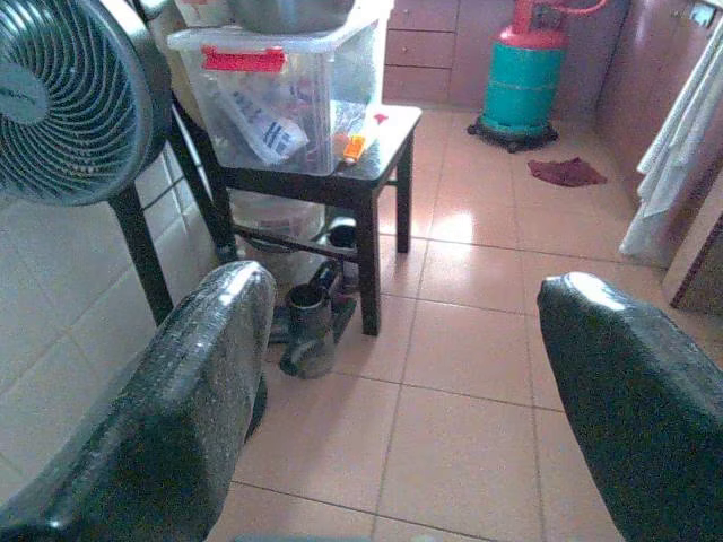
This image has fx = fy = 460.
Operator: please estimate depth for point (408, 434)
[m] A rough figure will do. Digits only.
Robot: 0.89
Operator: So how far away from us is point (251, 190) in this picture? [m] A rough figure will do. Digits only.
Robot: 0.92
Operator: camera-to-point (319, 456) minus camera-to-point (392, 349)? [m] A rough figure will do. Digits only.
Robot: -0.19
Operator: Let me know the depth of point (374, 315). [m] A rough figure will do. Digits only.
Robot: 1.05
